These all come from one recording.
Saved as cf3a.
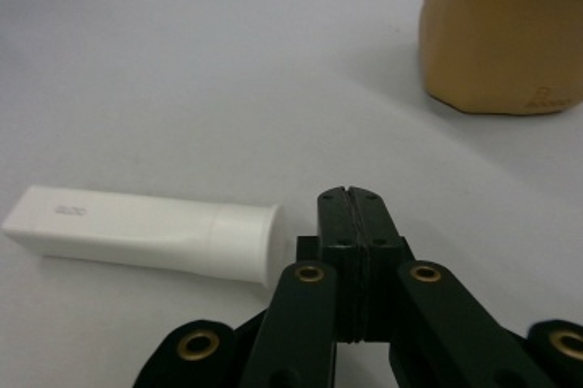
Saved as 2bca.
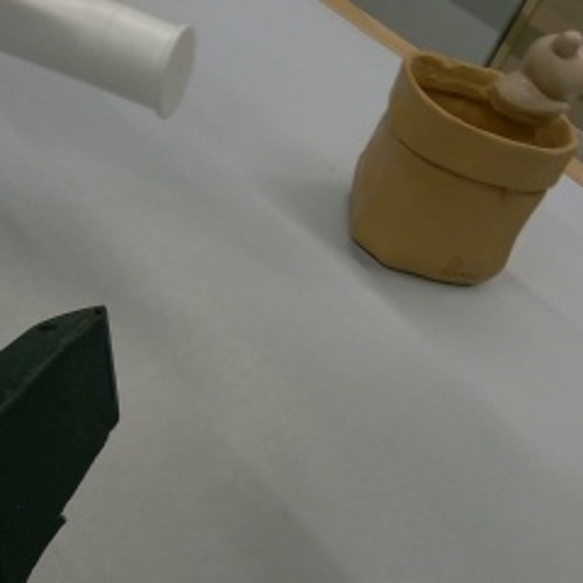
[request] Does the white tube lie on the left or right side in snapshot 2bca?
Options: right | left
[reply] left
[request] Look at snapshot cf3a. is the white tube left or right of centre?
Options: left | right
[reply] left
